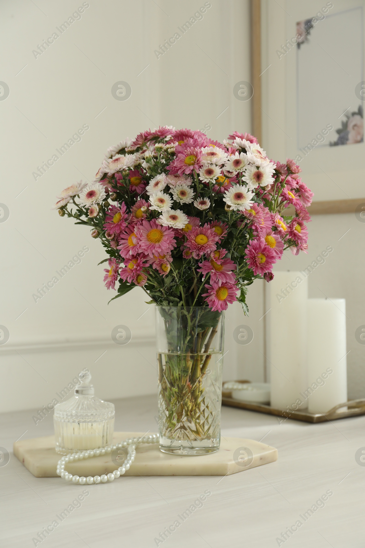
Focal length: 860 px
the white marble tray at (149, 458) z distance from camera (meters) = 1.3
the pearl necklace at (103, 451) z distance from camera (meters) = 1.3
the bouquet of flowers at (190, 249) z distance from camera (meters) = 1.2
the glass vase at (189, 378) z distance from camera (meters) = 1.3
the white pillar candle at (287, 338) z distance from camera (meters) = 1.7
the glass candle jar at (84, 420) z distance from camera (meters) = 1.3
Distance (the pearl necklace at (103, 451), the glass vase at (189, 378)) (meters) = 0.2
